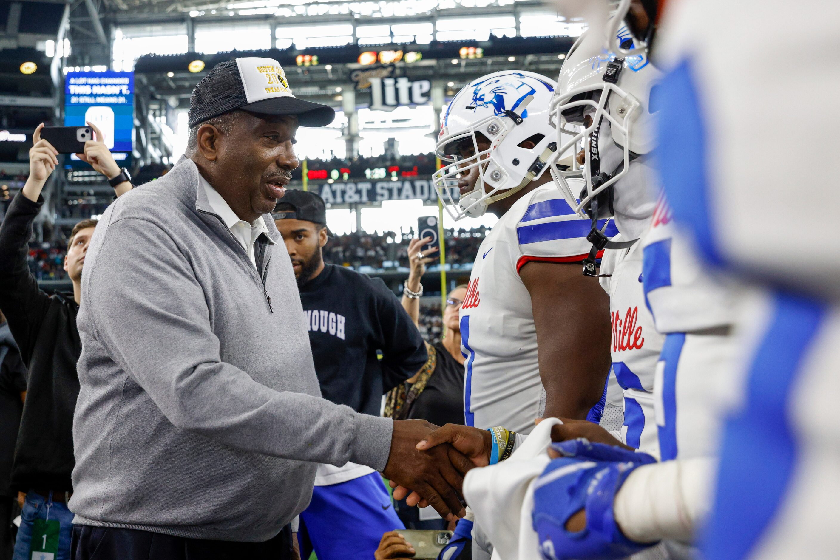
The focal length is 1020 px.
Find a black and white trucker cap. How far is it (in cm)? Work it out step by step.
Position in the image: (253, 92)
Opposite edges: (196, 86), (332, 107)
Size in the image = √((332 − 196)² + (107 − 86)²) = 138 px
Actual size ≈ 28.2 cm
Depth = focal length × actual size ÷ size in the image = 1020 × 28.2 ÷ 138 = 208.4 cm
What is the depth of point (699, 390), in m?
1.19
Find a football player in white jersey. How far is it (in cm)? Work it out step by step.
Position in the image: (618, 196)
Opposite edges: (595, 34), (642, 451)
Size in the image = √((642 − 595)² + (451 − 34)²) = 420 px
Actual size ≈ 69.5 cm
Depth = focal length × actual size ÷ size in the image = 1020 × 69.5 ÷ 420 = 168.8 cm
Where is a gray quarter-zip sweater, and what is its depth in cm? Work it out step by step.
Position in the image: (200, 376)
Opposite edges: (146, 185), (247, 541)
Size in the image = √((247 − 146)² + (541 − 185)²) = 370 px
Actual size ≈ 64.4 cm
Depth = focal length × actual size ÷ size in the image = 1020 × 64.4 ÷ 370 = 177.5 cm
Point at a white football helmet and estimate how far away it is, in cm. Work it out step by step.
Position in the image: (600, 103)
Opposite edges: (580, 214), (620, 28)
Size in the image = √((620 − 580)² + (214 − 28)²) = 190 px
Actual size ≈ 32.1 cm
Depth = focal length × actual size ÷ size in the image = 1020 × 32.1 ÷ 190 = 172.3 cm
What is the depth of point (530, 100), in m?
2.27
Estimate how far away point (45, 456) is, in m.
2.68
